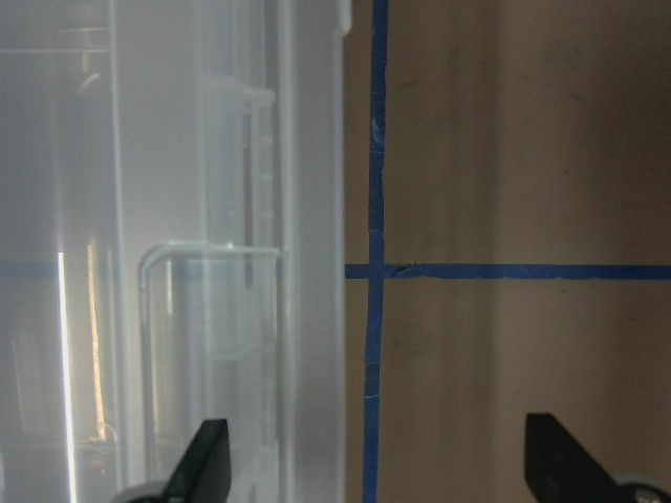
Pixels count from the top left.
Find the depth of pixel (557, 190). Round it. Answer: 0.32 meters
Where along the depth axis is pixel (91, 257), counting from the camera? Round it. Answer: 0.30 meters
What's the z-distance of pixel (433, 157) from the camera? Round it. Answer: 0.31 meters
What's the z-distance of pixel (654, 118) from the camera? Round it. Answer: 0.32 meters
What's the distance between pixel (654, 118) and pixel (91, 257)? Round it. Answer: 0.37 meters
Work out how far pixel (654, 84) is from the camera's viewpoint. Round it. Answer: 0.31 meters
Camera distance of pixel (423, 290)? Round it. Answer: 0.32 meters
